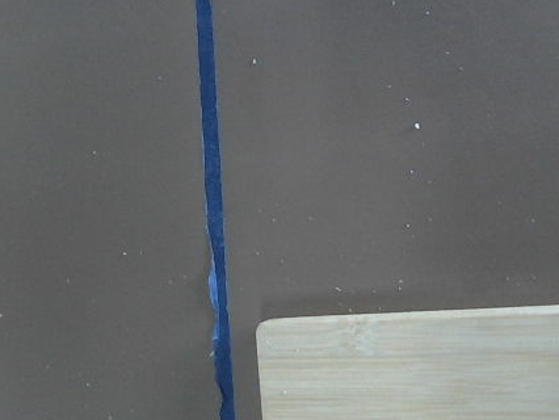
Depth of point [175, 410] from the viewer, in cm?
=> The range from the camera to point [175, 410] is 33 cm.
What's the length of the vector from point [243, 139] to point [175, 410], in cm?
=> Point [175, 410] lies at a distance from point [243, 139] of about 15 cm.
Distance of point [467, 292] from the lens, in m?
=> Point [467, 292] is at a depth of 0.28 m.
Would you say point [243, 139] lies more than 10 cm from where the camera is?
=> Yes
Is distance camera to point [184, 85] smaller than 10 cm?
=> No
